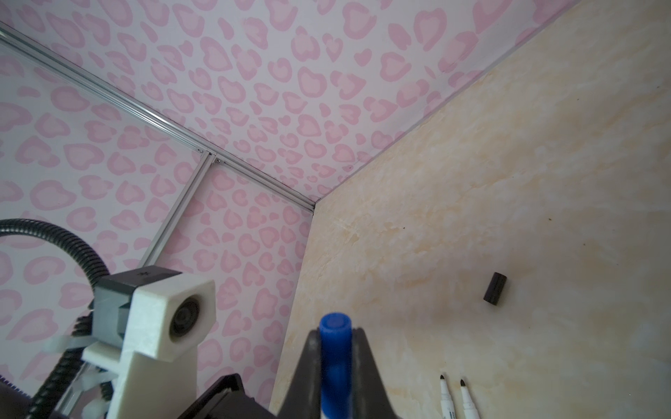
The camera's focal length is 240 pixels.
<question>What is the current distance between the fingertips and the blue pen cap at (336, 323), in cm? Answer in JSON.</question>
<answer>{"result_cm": 1.3}</answer>
